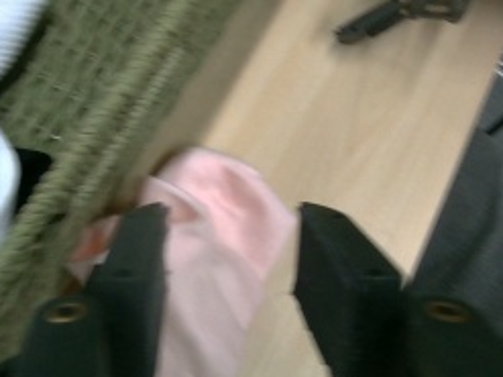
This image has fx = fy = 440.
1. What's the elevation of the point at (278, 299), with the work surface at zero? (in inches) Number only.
0.0
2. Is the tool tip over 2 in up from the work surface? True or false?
True.
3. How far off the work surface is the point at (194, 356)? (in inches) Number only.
1.4
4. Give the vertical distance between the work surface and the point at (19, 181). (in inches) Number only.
0.8
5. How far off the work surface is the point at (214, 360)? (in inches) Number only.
1.5
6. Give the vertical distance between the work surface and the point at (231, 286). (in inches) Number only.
1.4
